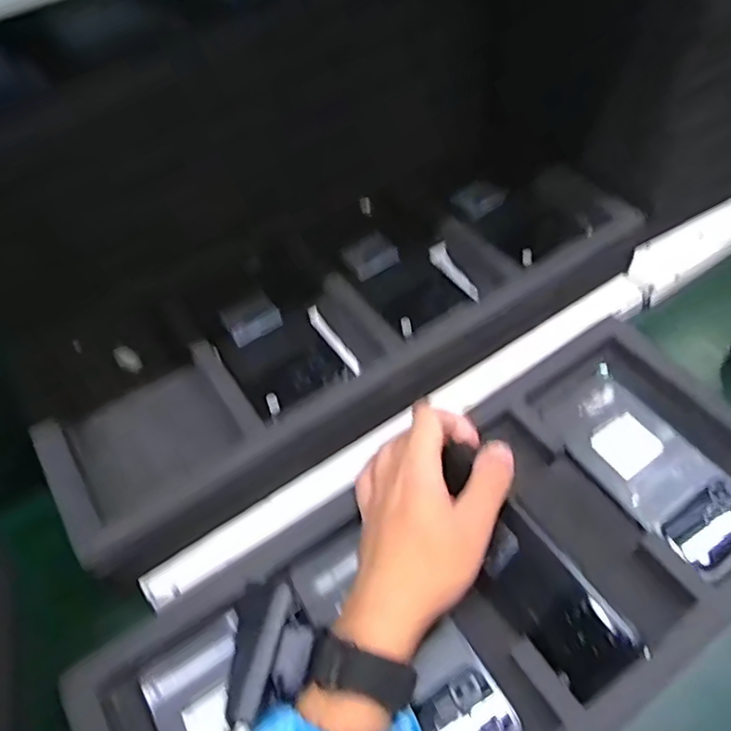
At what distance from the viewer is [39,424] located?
16.72 inches

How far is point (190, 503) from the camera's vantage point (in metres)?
0.387

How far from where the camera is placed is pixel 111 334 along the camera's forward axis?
48.2 cm

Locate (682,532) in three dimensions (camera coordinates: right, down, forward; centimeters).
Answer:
(21.7, 11.4, 40.4)

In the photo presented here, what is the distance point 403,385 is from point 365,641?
179 mm

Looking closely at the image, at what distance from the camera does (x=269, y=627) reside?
0.318m

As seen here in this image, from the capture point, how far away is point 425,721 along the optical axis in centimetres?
34.9

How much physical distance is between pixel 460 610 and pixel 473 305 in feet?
0.740

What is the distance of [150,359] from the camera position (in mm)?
481

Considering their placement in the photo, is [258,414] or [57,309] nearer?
[258,414]

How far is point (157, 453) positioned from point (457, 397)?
231 millimetres

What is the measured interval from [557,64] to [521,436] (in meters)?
0.319

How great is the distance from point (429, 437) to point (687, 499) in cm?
19.6

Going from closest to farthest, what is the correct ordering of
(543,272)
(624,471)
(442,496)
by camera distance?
1. (442,496)
2. (624,471)
3. (543,272)

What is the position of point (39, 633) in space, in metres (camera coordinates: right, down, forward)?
(-0.222, 0.183, 0.423)

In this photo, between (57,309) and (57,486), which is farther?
(57,309)

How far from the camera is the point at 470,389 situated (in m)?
0.493

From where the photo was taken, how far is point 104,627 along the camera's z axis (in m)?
0.458

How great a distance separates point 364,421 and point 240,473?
0.292 ft

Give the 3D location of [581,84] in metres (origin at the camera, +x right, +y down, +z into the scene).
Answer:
(0.183, -0.237, 0.512)

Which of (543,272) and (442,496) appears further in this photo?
(543,272)

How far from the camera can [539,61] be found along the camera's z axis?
52.4 centimetres

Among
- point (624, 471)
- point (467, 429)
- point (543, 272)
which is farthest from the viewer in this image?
point (543, 272)
